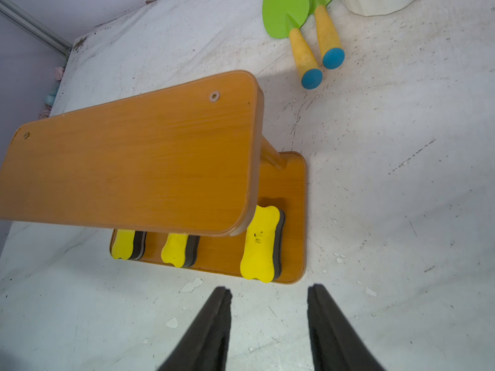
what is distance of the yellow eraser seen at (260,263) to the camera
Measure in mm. approx. 217 mm
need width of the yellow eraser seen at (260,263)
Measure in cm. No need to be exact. approx. 4 cm
